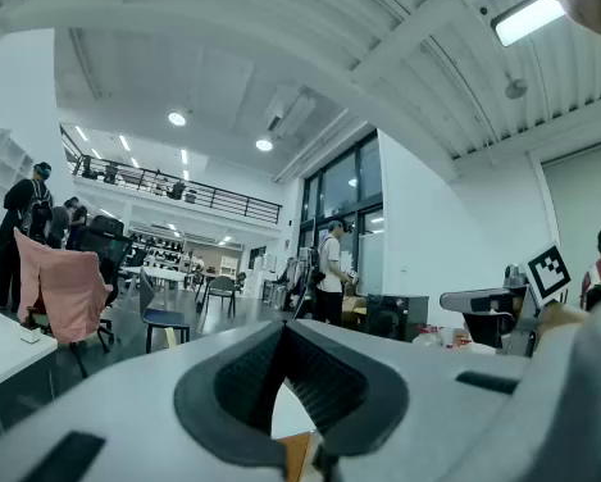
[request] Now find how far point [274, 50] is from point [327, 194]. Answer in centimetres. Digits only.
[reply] 465.4
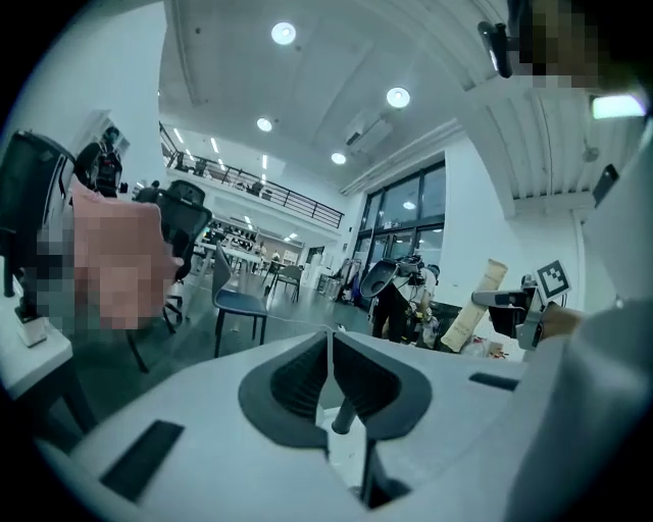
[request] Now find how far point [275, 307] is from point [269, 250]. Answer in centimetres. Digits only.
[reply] 431.7
